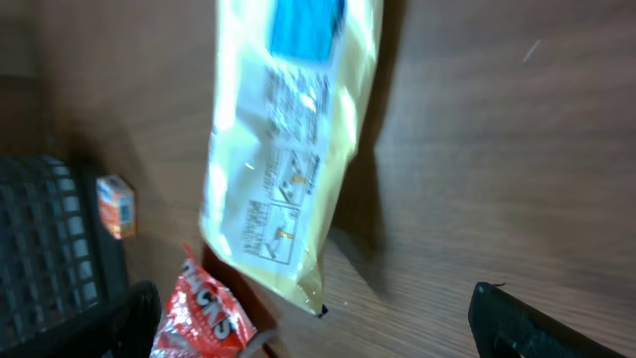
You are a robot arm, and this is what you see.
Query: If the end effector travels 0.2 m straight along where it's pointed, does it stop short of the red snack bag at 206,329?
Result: No
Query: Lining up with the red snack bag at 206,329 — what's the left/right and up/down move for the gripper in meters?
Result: 0.100 m left and 0.174 m down to line up with the red snack bag at 206,329.
